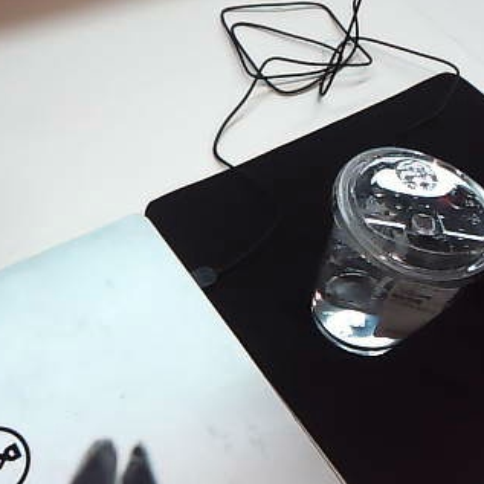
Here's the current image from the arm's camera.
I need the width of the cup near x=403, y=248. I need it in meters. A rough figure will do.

0.13

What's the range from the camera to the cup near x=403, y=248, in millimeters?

379

